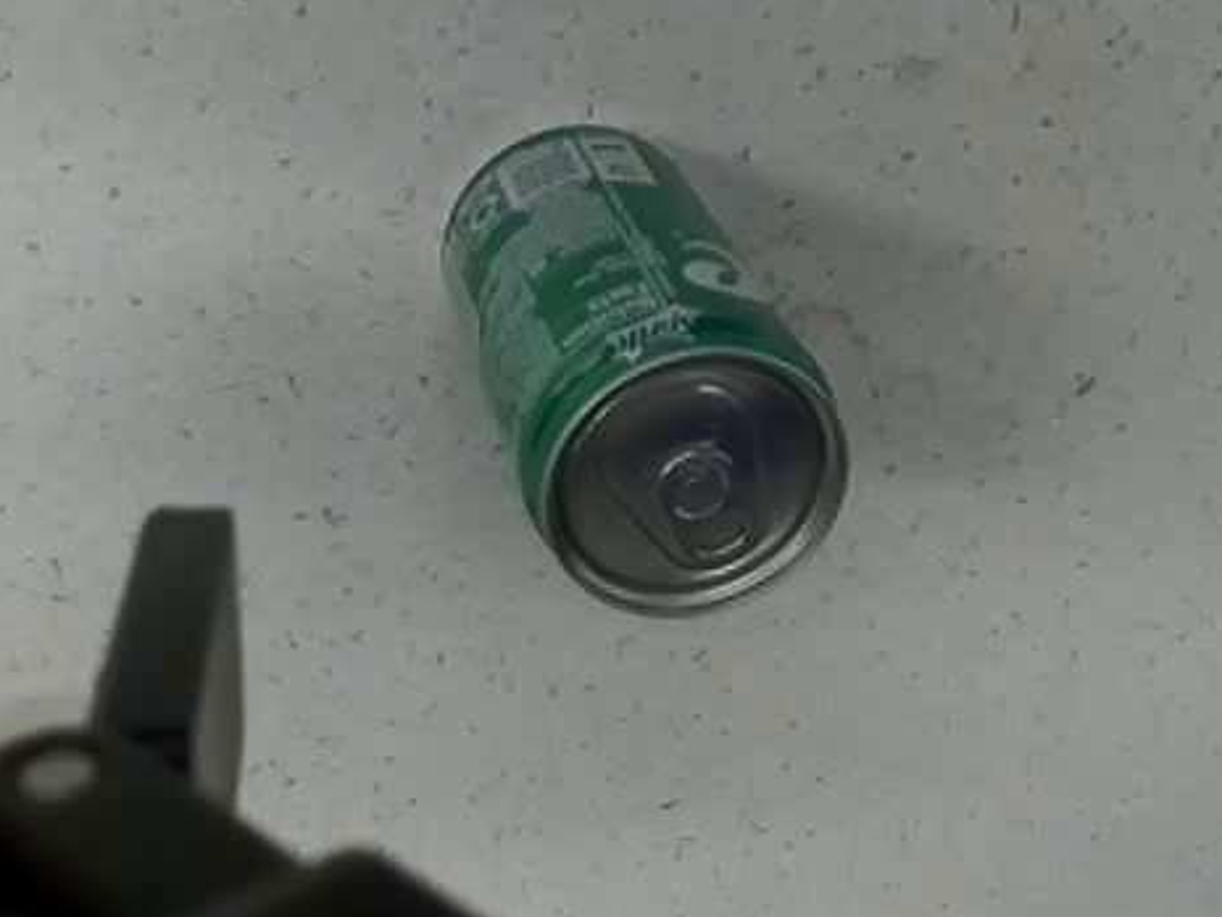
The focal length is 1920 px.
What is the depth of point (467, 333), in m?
0.386
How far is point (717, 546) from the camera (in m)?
0.339
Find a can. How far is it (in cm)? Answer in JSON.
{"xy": [609, 283], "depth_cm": 33.9}
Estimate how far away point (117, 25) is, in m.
0.383
